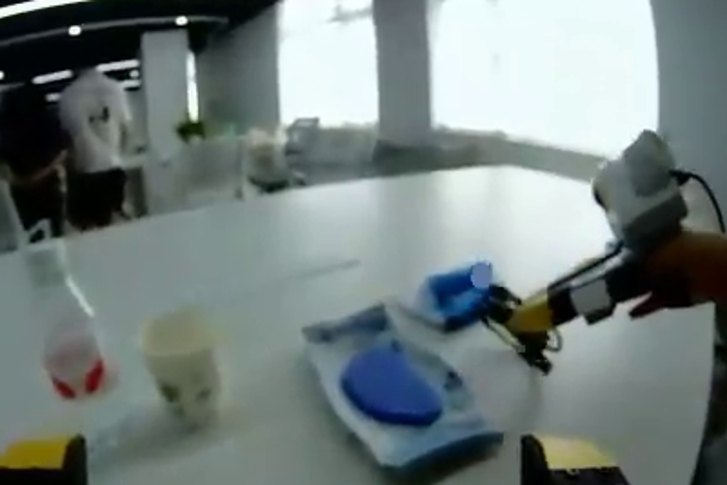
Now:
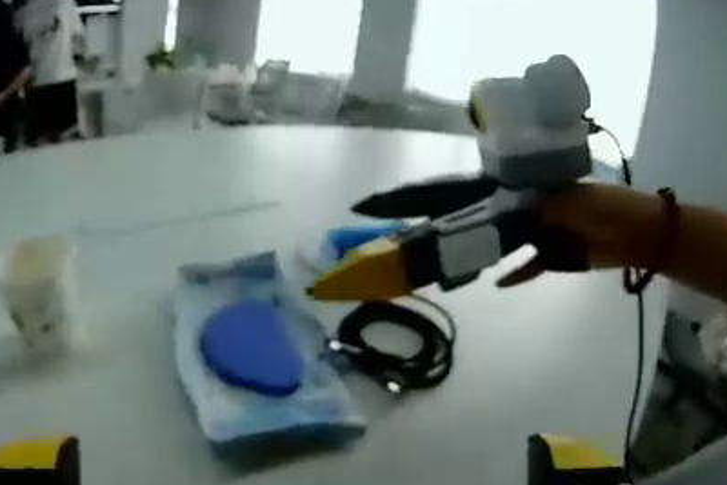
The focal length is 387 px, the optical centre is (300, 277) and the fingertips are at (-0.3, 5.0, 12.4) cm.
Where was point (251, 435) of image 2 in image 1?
[420, 457]
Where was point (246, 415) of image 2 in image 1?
[407, 442]
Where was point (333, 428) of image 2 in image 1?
[483, 439]
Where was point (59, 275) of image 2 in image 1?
[214, 345]
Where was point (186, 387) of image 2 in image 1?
[350, 428]
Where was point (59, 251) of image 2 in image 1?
[202, 325]
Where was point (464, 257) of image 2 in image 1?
[588, 301]
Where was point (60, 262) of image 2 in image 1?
[212, 333]
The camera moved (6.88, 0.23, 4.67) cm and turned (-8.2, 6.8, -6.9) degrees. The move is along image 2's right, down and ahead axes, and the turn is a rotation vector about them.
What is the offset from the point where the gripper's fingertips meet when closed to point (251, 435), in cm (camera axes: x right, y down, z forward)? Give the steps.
In image 1: (420, 457)
Lens distortion: too large to triangulate
Depth ≈ 20.8 cm
Right of the camera ≈ -2.8 cm
Down from the camera ≈ 9.1 cm
Offset = (right, down, depth) - fingertips = (-2.8, 9.1, 20.8) - (-0.3, 5.0, 12.4) = (-2.5, 4.1, 8.4) cm
Between the fingers? no
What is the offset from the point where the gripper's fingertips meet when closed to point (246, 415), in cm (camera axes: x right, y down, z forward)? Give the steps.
In image 1: (407, 442)
Lens distortion: too large to triangulate
Depth ≈ 23.2 cm
Right of the camera ≈ -3.4 cm
Down from the camera ≈ 8.7 cm
Offset = (right, down, depth) - fingertips = (-3.4, 8.7, 23.2) - (-0.3, 5.0, 12.4) = (-3.1, 3.7, 10.8) cm
Between the fingers? no
